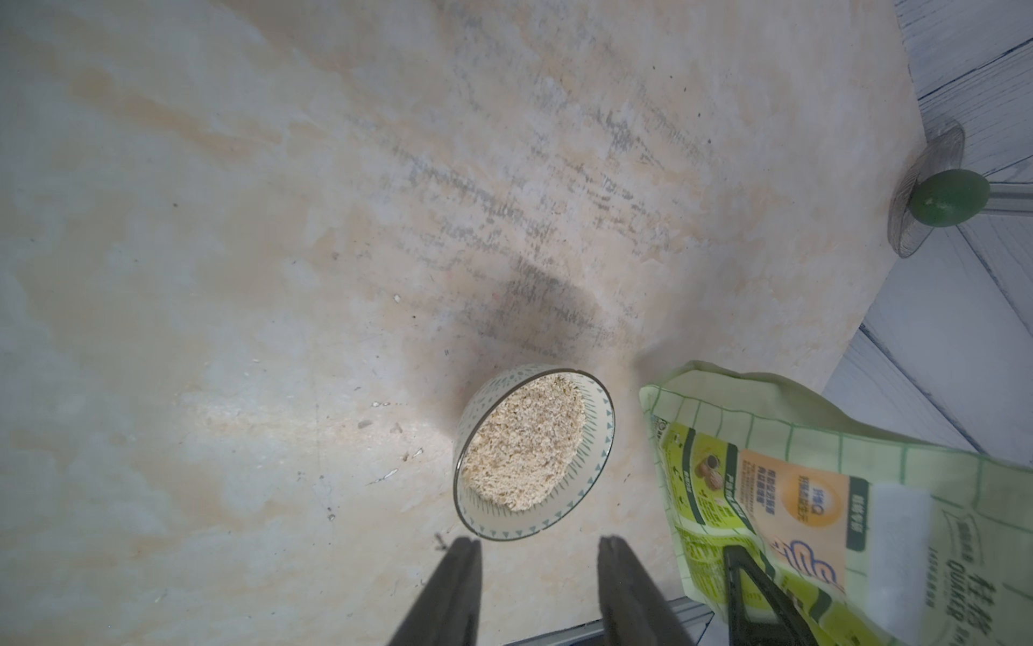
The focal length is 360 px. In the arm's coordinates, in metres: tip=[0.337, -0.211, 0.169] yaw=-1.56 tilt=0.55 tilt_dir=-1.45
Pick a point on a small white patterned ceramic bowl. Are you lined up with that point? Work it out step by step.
Small white patterned ceramic bowl: pixel (496, 523)
Where the gripper would land: (394, 336)
Error right in the picture ≈ 0.037 m
Error up in the picture ≈ -0.113 m
Picture right, in the arm's axes = (cos(yaw), sin(yaw)) = (cos(-1.56), sin(-1.56)) = (0.011, -1.000)
Picture up, in the arm's axes = (-sin(yaw), cos(yaw)) = (1.000, 0.011)
Move = error right * picture right + error up * picture up = 0.037 * (0.011, -1.000) + (-0.113) * (1.000, 0.011) = (-0.113, -0.038) m
New position = tip + move = (0.337, -0.211) + (-0.113, -0.038) = (0.224, -0.249) m
Length of the move = sqrt((-0.113)^2 + (-0.038)^2) = 0.119 m
Lined up (within 0.02 m)? 0.119 >= 0.02, so no
